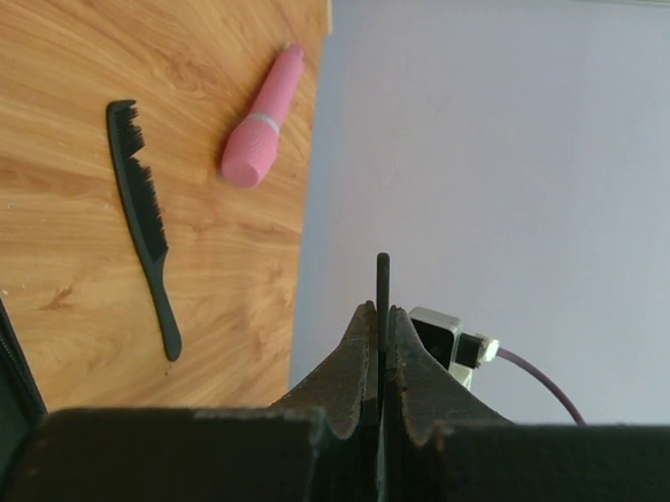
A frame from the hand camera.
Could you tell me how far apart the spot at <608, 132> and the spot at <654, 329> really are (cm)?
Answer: about 31.0cm
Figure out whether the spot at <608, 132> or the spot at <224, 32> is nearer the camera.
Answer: the spot at <224, 32>
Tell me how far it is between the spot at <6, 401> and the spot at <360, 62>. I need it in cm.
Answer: about 69.1cm
